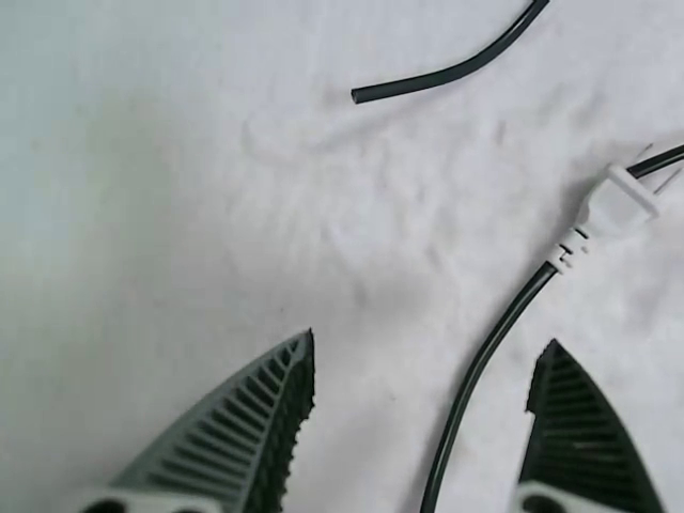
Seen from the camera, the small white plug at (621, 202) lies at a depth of 156mm.
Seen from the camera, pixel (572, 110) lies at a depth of 174mm.
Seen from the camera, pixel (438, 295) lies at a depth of 168mm.
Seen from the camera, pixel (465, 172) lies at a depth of 175mm.
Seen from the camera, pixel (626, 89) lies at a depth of 174mm.
